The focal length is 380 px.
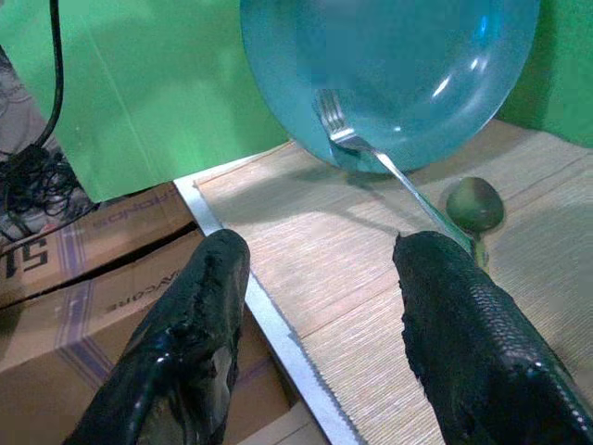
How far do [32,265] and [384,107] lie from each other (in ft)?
2.248

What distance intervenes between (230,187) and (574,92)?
1.095ft

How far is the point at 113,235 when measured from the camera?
0.713m

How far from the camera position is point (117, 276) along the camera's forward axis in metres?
0.631

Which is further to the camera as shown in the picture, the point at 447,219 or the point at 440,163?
the point at 440,163

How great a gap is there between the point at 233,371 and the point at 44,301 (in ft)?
2.221

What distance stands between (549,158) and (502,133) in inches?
2.31

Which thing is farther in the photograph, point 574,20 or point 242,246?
point 574,20

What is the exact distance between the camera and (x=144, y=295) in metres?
0.563

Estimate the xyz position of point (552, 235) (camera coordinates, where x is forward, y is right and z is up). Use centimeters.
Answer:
(26.2, 18.3, -1.2)

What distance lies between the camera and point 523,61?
0.306 meters

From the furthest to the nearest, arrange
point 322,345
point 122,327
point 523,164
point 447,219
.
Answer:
point 122,327 → point 523,164 → point 447,219 → point 322,345

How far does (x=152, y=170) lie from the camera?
427 mm

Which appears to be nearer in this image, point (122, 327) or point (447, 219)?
point (447, 219)

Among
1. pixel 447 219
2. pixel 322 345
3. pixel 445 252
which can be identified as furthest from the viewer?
pixel 447 219

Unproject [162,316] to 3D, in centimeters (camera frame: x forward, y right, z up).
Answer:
(6.5, -2.3, -1.7)

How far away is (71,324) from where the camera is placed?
1.823ft

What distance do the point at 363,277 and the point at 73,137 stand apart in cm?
33.3

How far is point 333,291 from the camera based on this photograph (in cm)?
25.8

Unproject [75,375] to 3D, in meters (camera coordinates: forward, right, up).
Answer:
(0.552, -0.322, -0.229)

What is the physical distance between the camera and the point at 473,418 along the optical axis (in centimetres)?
6.1

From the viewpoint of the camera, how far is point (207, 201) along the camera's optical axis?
1.276 ft

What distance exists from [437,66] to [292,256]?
215mm
